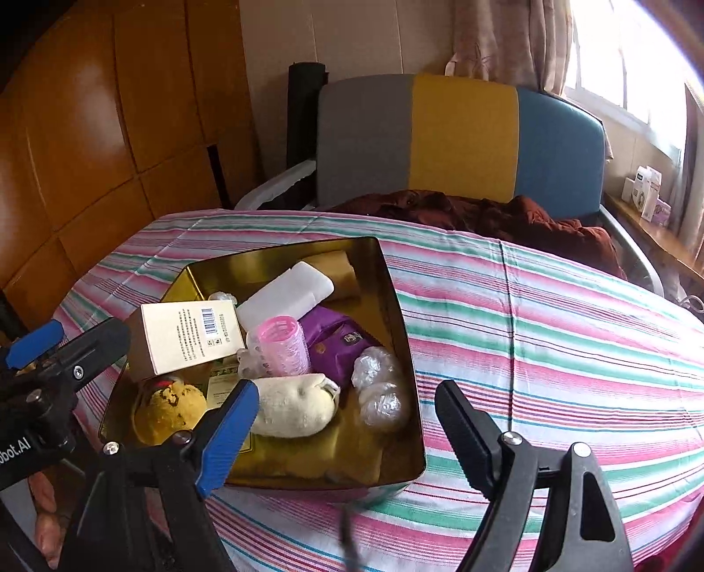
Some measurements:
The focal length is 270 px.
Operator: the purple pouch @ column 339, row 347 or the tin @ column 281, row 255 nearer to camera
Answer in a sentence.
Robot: From the camera's viewpoint, the closer of the purple pouch @ column 339, row 347 and the tin @ column 281, row 255 is the purple pouch.
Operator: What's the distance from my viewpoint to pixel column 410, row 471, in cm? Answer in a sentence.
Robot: Relative to the camera, pixel column 410, row 471 sits at a depth of 17.1 cm.
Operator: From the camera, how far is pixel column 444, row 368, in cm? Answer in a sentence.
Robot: The distance between the lens and pixel column 444, row 368 is 24.2 cm.
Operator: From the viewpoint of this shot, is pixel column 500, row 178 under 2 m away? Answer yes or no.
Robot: Yes.
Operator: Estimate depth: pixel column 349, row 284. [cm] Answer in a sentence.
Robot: In camera coordinates, pixel column 349, row 284 has a depth of 31.0 cm.
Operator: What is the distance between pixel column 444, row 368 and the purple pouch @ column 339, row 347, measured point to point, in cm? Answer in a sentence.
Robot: The real-world distance between pixel column 444, row 368 and the purple pouch @ column 339, row 347 is approximately 10.3 cm.
